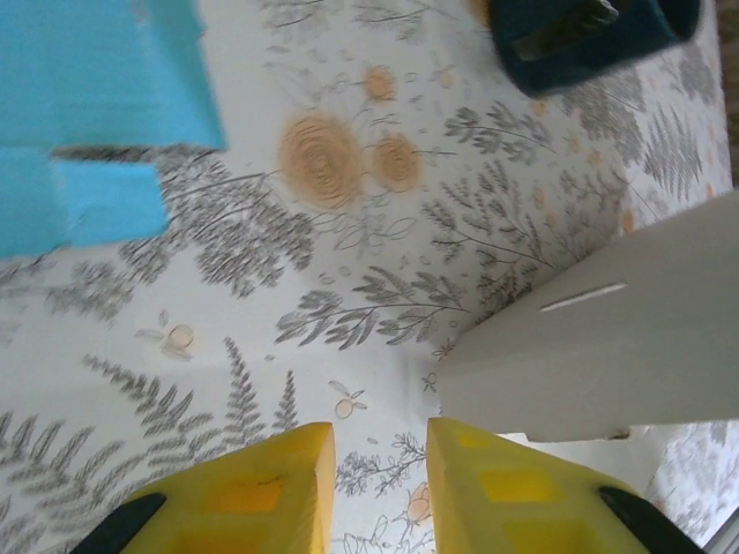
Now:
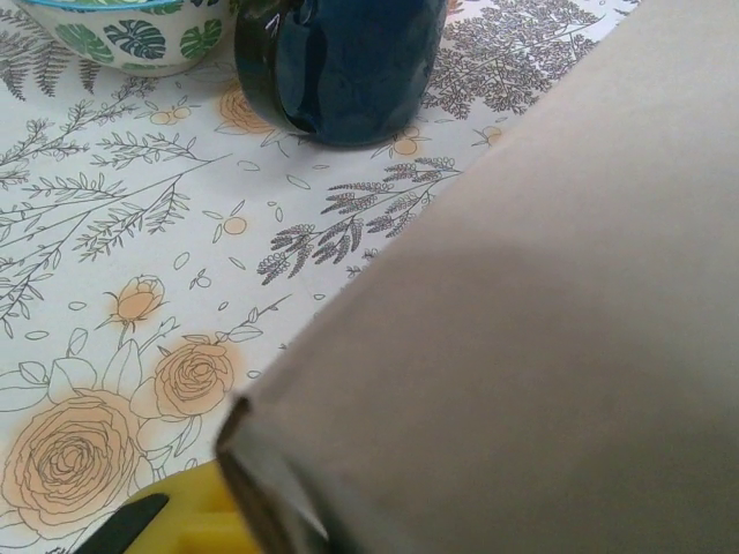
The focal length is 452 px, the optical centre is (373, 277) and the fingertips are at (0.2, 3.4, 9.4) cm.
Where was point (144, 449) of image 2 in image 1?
[361, 190]
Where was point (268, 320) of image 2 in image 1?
[440, 161]
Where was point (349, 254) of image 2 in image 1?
[489, 153]
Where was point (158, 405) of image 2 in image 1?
[374, 167]
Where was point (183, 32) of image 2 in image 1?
out of view
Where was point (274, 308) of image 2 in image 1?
[446, 155]
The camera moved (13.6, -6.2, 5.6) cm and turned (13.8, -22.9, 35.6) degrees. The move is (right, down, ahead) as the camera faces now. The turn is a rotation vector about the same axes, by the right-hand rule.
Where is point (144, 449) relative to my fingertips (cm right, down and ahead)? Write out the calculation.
Match in image 1: (361, 190)
Lens distortion: small
Without the rotation = (361, 190) rotated by (-13.8, 22.9, -35.6) degrees = (519, 260)
Parallax in x = 519 - 144 = 375 px
Pixels from centre = 519 - 373 = 146 px
Depth = (focal length × move right - pixels from centre × move ahead) / parallax = (452 × 13.6 - 146 × 5.6) / 375 = (6147.2 - 817.6) / 375 = 5329.6 / 375 = 14.2 cm
Right of the camera = (x - centre x) × depth / focal length = (144 - 373) × 14.2 / 452 = -7.2 cm
Down from the camera = (y - centre y) × depth / focal length = (449 - 277) × 14.2 / 452 = 5.4 cm
From the fingertips = (right, down, depth) - fingertips = (-7.2, 5.4, 14.2) - (0.2, 3.4, 9.4) = (-7.4, 2.0, 4.8) cm
Between the fingers? no
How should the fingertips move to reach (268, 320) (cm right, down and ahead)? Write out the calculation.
Match in image 1: (440, 161)
Lens distortion: small
Without the rotation = (440, 161) rotated by (-13.8, 22.9, -35.6) degrees = (570, 184)
Parallax in x = 570 - 268 = 302 px
Pixels from centre = 570 - 373 = 197 px
Depth = (focal length × move right - pixels from centre × move ahead) / parallax = (452 × 13.6 - 197 × 5.6) / 302 = (6147.2 - 1103.2) / 302 = 5044 / 302 = 16.7 cm
Right of the camera = (x - centre x) × depth / focal length = (268 - 373) × 16.7 / 452 = -3.9 cm
Down from the camera = (y - centre y) × depth / focal length = (320 - 277) × 16.7 / 452 = 1.6 cm
From the fingertips = (right, down, depth) - fingertips = (-3.9, 1.6, 16.7) - (0.2, 3.4, 9.4) = (-4.1, -1.8, 7.3) cm
Between the fingers? no
